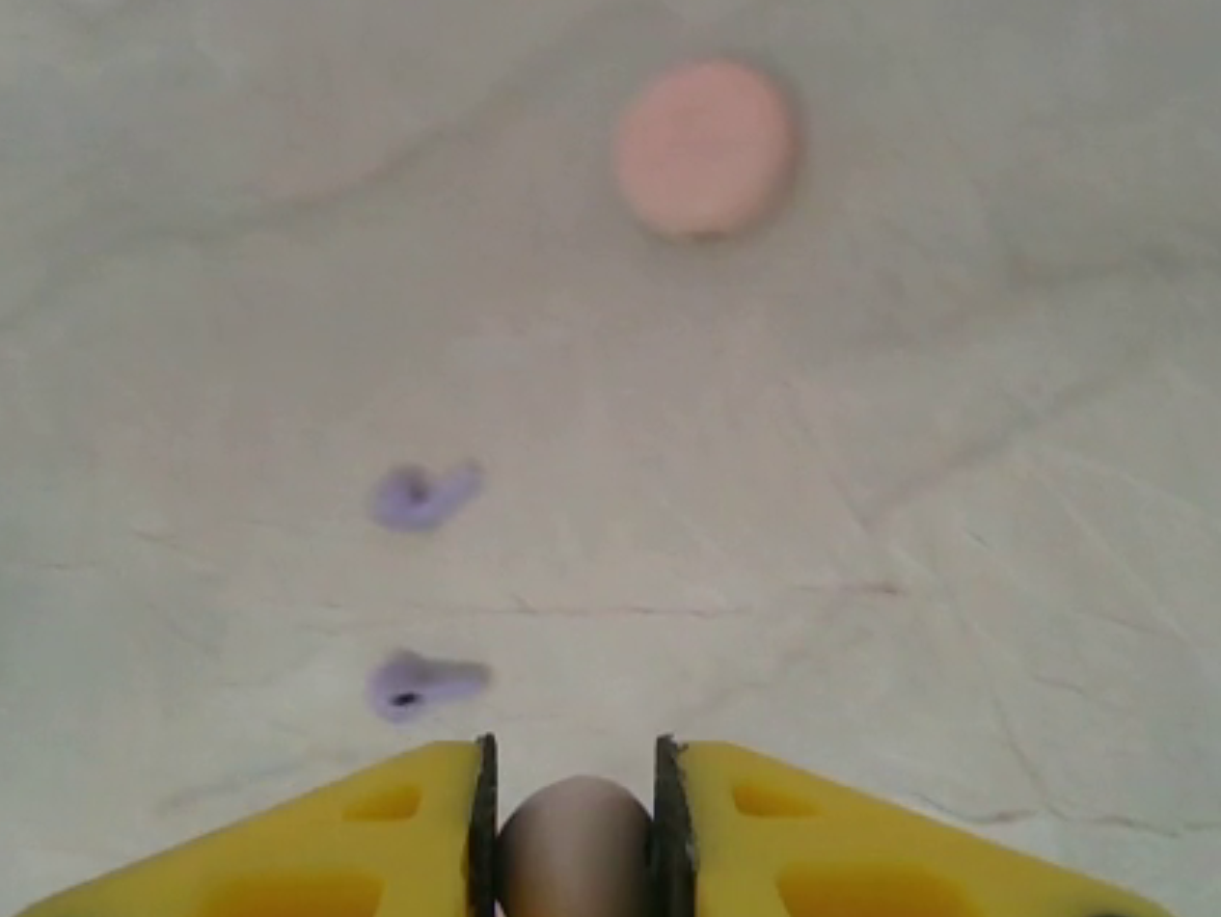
Question: If pixel rows were numbered from the bottom of the photo upward, which of the pink disc or the purple earbud at column 426, row 498 would sit on a higher-numbered row?
Answer: the pink disc

Question: After mirroring the image horizontally, which of the two has the larger x coordinate, the pink disc or the purple earbud at column 426, row 498?
Answer: the purple earbud

Question: If a ripple spread out evenly in all directions from the camera, which object would it pass second, the pink disc or the pinkish-beige earbud at column 577, row 877?
Answer: the pink disc

Question: Suppose the robot spins its wrist half a turn around the camera's viewing axis. Would the pink disc then appear right or left of the purple earbud at column 426, row 498?
Answer: left

